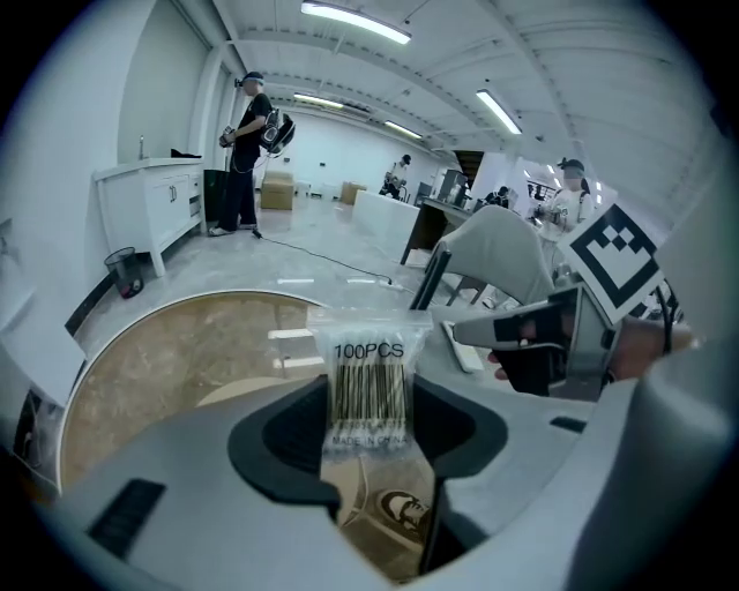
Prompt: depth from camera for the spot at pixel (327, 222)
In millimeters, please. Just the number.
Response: 2729

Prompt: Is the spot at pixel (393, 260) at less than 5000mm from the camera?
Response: Yes.

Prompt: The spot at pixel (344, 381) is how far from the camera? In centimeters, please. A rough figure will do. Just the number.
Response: 9

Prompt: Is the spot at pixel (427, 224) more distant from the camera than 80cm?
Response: Yes.

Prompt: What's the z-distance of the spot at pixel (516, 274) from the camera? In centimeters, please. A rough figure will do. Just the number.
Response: 52

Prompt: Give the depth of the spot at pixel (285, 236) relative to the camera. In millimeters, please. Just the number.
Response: 1864

